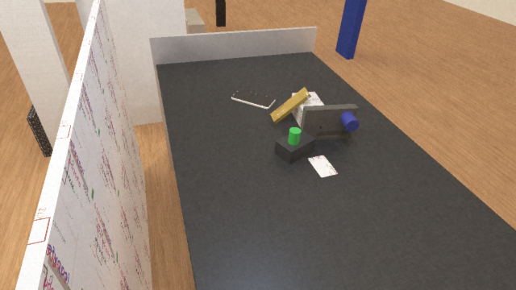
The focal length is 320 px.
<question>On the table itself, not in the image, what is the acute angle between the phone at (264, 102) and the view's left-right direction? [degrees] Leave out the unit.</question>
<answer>25</answer>
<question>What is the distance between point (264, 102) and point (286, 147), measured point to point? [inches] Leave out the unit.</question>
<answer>13</answer>
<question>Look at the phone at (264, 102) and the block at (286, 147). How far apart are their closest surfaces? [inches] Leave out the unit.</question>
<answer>8</answer>
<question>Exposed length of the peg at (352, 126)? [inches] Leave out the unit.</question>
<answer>2</answer>
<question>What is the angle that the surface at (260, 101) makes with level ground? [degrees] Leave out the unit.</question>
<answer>1</answer>
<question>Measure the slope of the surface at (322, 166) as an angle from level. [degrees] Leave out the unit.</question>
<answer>0</answer>
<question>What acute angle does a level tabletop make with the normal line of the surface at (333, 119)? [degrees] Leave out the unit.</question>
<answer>0</answer>
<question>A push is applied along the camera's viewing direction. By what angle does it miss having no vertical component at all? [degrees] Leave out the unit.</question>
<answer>38</answer>
